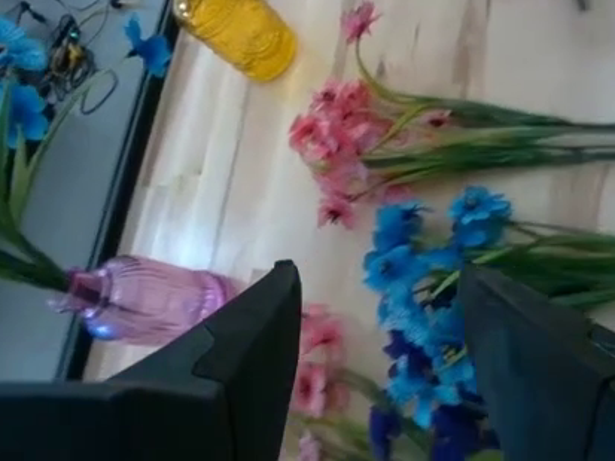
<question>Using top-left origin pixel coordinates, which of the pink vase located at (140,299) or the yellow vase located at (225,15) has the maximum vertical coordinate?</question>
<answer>The pink vase.</answer>
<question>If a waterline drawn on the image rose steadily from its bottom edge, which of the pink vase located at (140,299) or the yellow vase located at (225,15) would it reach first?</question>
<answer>The pink vase.</answer>
